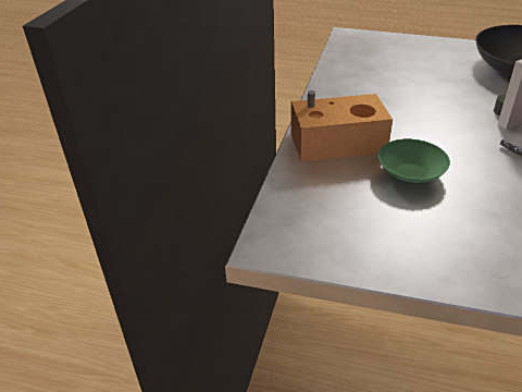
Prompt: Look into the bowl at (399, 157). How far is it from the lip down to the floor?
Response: 2.3 centimetres

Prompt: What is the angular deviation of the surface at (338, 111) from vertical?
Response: 90°

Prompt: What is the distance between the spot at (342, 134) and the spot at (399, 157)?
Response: 8.8 centimetres

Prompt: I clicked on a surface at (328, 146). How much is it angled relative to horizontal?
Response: 90°

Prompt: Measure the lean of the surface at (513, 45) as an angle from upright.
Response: 52°

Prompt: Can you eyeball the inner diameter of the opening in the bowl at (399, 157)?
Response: 9.1 centimetres

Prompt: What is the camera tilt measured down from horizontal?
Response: 39°

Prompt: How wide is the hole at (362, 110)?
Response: 3.7 centimetres

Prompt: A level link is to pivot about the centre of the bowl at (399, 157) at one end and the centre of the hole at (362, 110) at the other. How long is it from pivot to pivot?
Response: 9.6 centimetres

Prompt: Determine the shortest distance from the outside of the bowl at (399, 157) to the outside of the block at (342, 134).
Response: 0.8 centimetres

